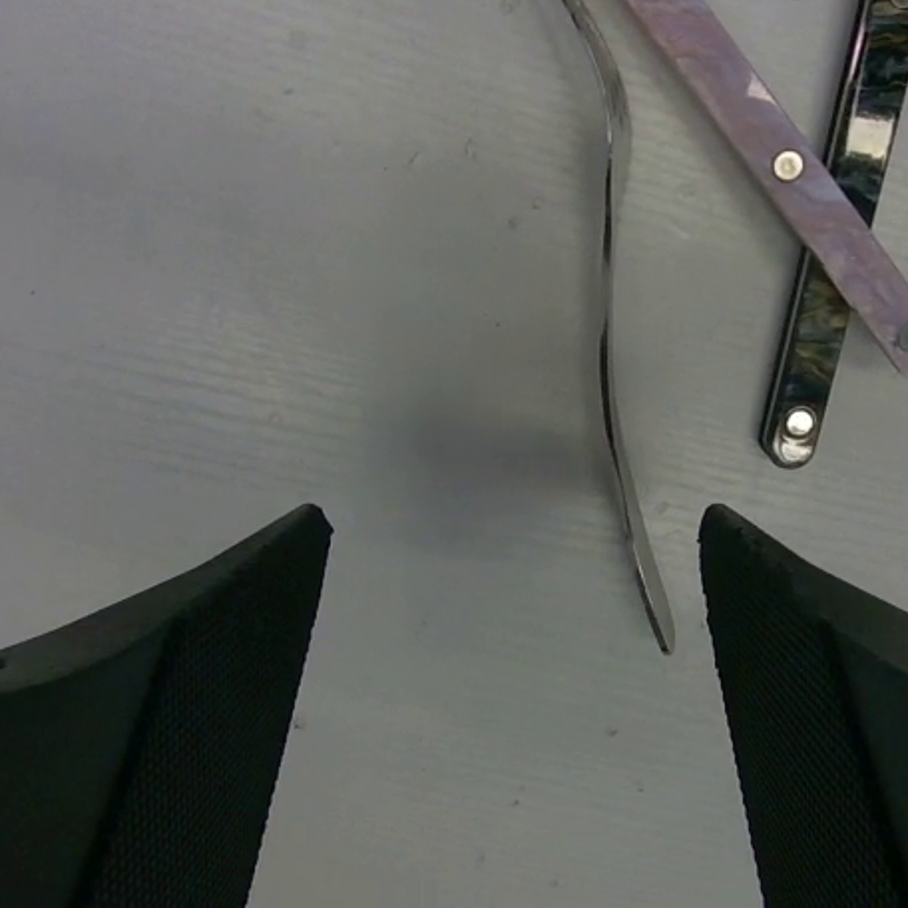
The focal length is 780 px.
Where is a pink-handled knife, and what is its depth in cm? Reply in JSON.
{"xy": [859, 281], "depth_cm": 16.5}
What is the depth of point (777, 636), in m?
0.10
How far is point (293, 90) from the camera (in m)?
0.17
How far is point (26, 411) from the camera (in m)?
0.18
